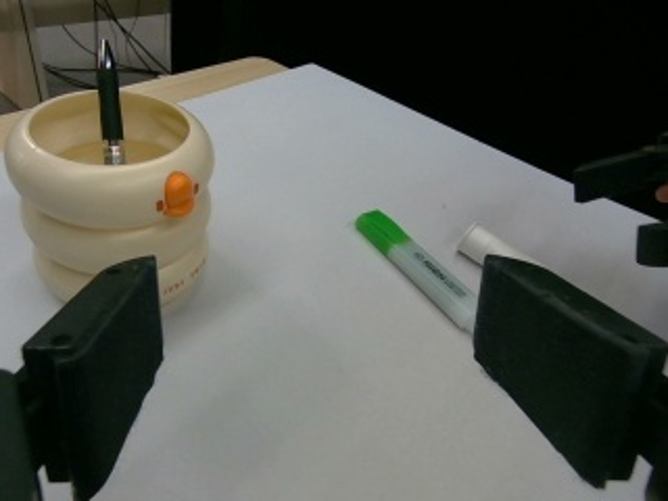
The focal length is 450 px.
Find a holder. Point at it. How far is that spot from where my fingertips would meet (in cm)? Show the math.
Where the fingertips would meet: pixel (322, 281), depth ≈ 11.4 cm
Holder: pixel (111, 197), depth ≈ 20.3 cm
Ahead = object depth - fingertip depth = 20.3 - 11.4 = 8.9 cm
Right of the fingertips ≈ -8.7 cm
Down from the fingertips ≈ -3.2 cm
Straight-line distance = √(ahead² + right² + down²) = √(8.9² + (-8.7)² + (-3.2)²) = 12.9 cm
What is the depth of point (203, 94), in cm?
54.2
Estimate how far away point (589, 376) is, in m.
0.071
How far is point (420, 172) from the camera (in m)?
0.442
